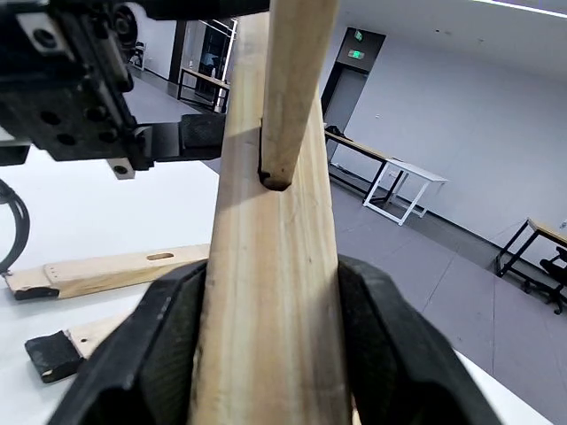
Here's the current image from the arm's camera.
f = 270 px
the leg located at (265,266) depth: 8.3 cm.
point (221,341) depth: 7.2 cm.
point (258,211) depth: 9.1 cm.
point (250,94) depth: 11.8 cm.
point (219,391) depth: 6.7 cm.
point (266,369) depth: 6.9 cm.
